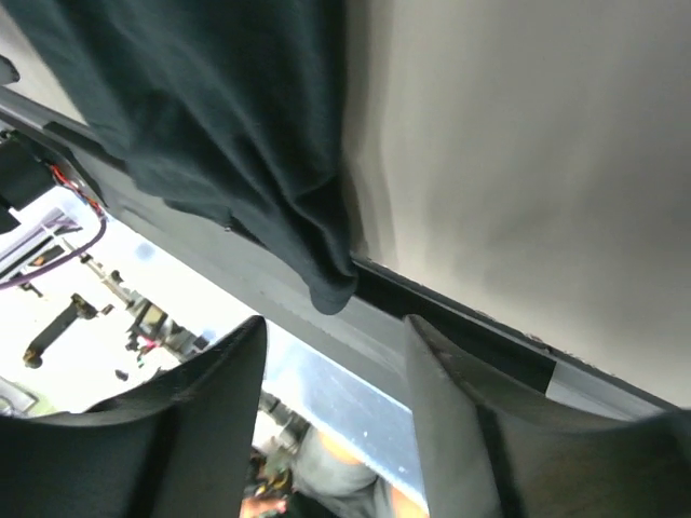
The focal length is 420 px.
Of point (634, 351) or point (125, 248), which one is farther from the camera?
point (125, 248)

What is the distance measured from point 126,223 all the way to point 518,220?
44.3cm

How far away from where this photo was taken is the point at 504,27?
0.082m

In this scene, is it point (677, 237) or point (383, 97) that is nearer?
point (677, 237)

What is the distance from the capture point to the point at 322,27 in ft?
0.329

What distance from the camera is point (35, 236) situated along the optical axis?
2.390 ft

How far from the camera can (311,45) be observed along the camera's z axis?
0.343ft

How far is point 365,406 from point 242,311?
0.154 meters

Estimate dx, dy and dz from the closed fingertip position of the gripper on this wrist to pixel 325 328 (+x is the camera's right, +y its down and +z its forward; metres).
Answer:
(-0.010, 0.024, 0.137)

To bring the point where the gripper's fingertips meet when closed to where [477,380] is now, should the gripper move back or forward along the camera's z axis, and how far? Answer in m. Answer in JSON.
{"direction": "back", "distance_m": 0.062}

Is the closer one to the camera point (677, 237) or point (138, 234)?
point (677, 237)

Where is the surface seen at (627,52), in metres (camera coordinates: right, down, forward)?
(0.049, -0.037, 0.073)

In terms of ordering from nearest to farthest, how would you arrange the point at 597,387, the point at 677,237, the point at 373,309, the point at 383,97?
the point at 677,237, the point at 383,97, the point at 597,387, the point at 373,309

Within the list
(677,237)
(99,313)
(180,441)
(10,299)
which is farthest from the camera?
(99,313)

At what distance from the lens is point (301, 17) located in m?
0.099

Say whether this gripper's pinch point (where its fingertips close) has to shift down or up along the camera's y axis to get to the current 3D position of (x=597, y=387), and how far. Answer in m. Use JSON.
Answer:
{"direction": "down", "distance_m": 0.026}

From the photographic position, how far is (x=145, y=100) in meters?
0.178

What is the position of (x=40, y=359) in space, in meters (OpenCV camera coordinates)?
(-0.924, 0.295, 1.266)

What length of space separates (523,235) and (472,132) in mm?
35

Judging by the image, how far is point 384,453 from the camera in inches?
19.15

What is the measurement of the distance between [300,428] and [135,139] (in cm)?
85.7

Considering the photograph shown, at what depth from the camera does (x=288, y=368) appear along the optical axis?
0.468 m

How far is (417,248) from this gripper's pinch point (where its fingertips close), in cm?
4.1

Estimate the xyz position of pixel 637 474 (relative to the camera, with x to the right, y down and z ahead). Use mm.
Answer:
(25, 18, 36)

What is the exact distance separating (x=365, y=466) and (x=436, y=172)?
32.86 inches

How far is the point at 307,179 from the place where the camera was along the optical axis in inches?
5.37

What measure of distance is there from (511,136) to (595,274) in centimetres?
4.6
